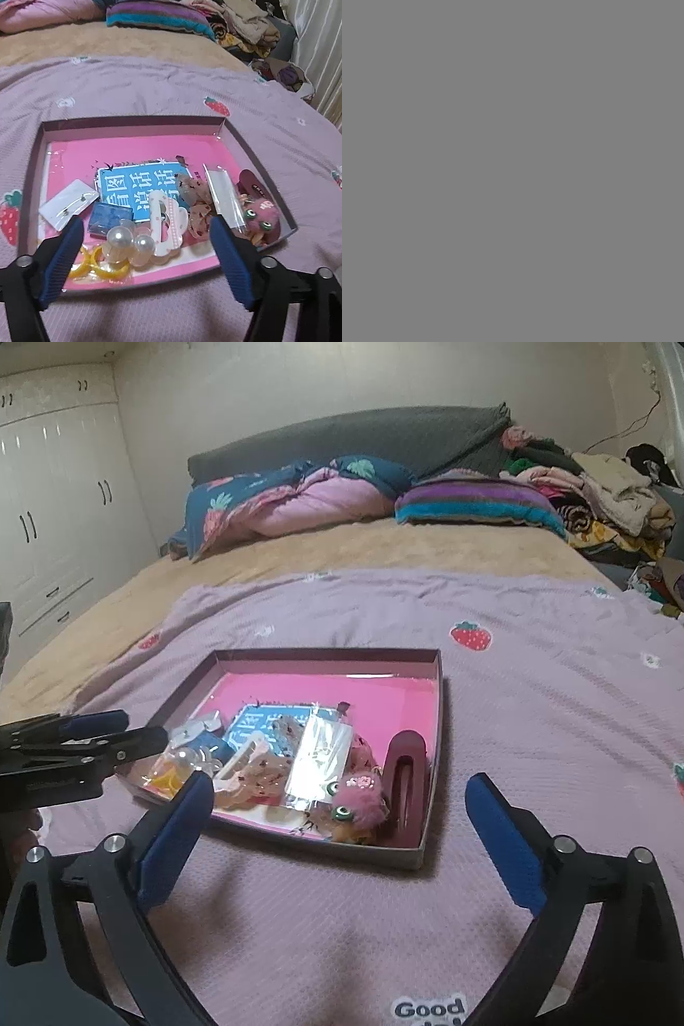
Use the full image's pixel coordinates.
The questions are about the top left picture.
measured depth of the pearl hair clip at <125, 240>:
6.8 inches.
the white earring card at <69, 203> compared to the blue card at <132, 187>, nearer:
The white earring card.
proximity winner the shallow tray at <132, 119> vs the fuzzy pink clip at <263, 214>:
The fuzzy pink clip.
the spot at pixel <222, 274> distance from viewpoint:
8.3 inches.
proximity winner the white clip at <167, 222> vs the spot at pixel <303, 218>:
The white clip at <167, 222>.
the spot at pixel <55, 169> z distance from camera:
9.9 inches.
